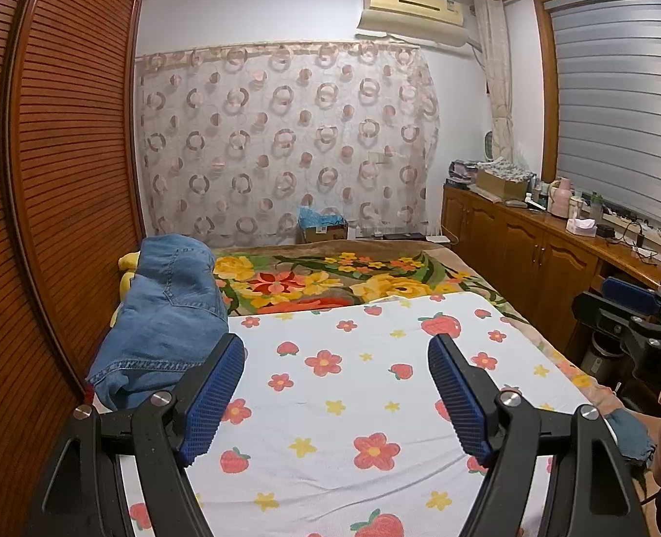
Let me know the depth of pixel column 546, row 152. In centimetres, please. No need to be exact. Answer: Maybe 147cm.
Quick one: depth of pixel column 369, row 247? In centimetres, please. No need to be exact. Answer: I'd estimate 152cm.
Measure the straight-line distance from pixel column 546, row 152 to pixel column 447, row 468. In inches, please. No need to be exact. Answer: Approximately 79in.
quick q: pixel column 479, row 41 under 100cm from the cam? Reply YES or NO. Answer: NO.
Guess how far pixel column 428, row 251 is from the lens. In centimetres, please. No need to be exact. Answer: 150cm from the camera.
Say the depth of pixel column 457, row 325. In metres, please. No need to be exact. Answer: That's 0.47m.
